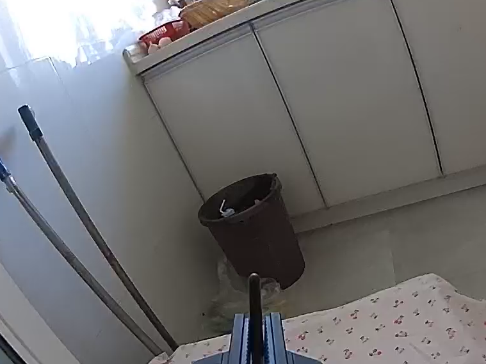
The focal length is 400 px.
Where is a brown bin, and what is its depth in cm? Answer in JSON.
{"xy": [259, 242], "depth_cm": 110.1}
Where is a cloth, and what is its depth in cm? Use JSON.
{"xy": [429, 354], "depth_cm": 47.2}
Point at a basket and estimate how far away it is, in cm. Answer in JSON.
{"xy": [205, 11], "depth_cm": 112.3}
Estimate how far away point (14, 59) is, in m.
0.711
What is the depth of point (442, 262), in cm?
99.1
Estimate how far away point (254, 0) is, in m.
1.182
